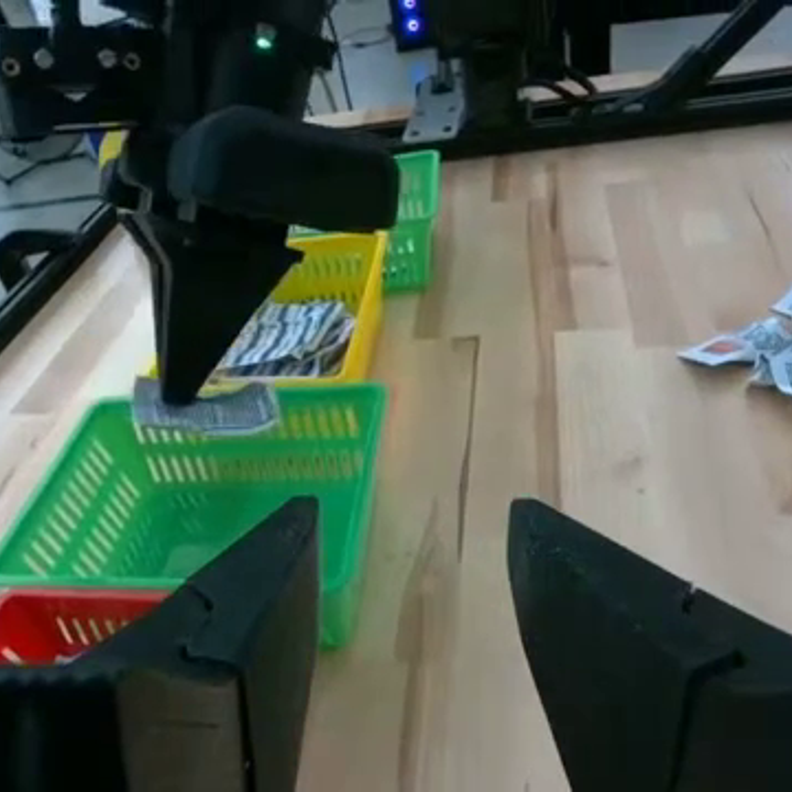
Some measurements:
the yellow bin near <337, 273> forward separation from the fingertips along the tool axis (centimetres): 36.5
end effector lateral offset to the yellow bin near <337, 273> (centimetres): 2.1 to the left
